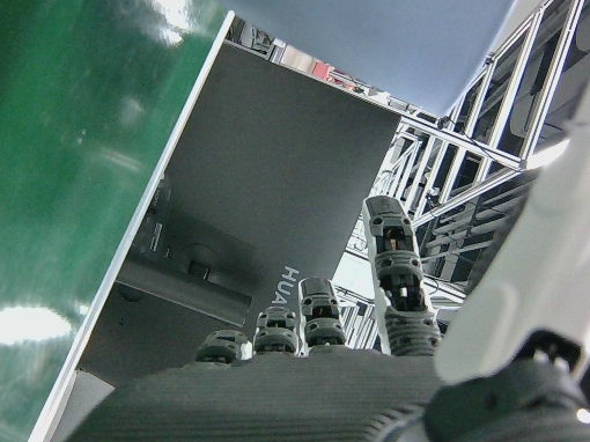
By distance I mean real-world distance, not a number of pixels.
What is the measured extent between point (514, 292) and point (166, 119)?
7.79 inches

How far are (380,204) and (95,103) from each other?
11.1 centimetres

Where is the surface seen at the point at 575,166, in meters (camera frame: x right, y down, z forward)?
(0.039, -0.008, 0.074)

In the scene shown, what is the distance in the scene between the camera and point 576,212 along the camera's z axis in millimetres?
72

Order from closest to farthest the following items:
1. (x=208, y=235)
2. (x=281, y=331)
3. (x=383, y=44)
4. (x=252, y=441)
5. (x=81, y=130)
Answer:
(x=252, y=441)
(x=383, y=44)
(x=81, y=130)
(x=281, y=331)
(x=208, y=235)

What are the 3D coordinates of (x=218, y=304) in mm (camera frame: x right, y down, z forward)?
(-88, 96, 613)

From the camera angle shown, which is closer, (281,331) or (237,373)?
(237,373)

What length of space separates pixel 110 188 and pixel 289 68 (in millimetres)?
423

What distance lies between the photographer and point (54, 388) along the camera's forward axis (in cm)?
24.0

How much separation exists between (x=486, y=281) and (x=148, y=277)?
56.9 cm

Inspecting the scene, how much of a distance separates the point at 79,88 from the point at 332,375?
0.10m

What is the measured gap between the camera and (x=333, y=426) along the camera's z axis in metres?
0.08

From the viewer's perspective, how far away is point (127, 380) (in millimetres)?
781

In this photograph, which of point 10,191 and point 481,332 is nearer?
point 481,332

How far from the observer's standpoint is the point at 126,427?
3.11 inches

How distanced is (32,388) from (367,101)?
0.46 metres

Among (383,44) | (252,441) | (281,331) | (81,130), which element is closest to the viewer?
(252,441)

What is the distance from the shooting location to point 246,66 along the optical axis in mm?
604

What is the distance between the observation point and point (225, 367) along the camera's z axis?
0.10 metres

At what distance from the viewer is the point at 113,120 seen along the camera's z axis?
0.594ft

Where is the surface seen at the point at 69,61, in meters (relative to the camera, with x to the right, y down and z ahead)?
(-0.056, -0.039, 0.132)

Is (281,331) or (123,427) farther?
(281,331)

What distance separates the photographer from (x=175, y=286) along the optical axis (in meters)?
0.61
